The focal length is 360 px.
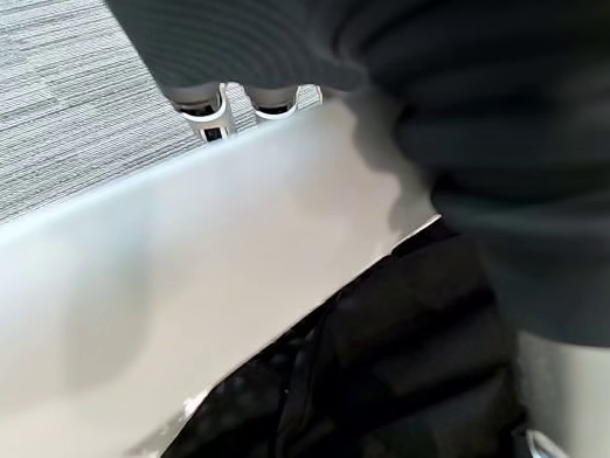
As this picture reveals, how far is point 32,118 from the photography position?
59.3 cm

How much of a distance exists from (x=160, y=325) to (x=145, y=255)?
0.012 meters

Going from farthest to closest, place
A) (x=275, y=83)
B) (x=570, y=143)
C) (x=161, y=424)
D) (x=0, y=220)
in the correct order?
(x=0, y=220) > (x=275, y=83) > (x=161, y=424) > (x=570, y=143)

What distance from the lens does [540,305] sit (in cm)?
6.0

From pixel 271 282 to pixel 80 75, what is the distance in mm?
734

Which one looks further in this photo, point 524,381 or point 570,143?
point 524,381

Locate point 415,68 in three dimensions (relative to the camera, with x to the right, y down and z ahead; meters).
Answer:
(0.017, -0.025, 0.057)

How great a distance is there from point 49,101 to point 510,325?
2.414 feet

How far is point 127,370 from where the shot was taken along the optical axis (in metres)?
0.060

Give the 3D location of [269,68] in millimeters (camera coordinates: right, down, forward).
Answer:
(-8, -37, 86)

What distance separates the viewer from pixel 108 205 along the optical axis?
5.7 centimetres

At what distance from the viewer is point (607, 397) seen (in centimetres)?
6.1

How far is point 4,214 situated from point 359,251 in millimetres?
621

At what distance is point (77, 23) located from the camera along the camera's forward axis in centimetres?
68.3

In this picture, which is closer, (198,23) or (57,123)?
(198,23)

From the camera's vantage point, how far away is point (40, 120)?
0.595m

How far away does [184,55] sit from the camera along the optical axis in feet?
0.277

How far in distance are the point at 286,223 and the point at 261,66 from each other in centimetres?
4.1

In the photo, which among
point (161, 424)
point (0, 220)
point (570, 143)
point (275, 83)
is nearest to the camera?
point (570, 143)

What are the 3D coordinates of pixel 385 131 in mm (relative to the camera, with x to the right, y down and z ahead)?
(16, -19, 72)

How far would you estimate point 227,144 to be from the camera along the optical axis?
0.211ft

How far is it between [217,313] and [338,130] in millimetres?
40

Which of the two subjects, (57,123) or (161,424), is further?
(57,123)
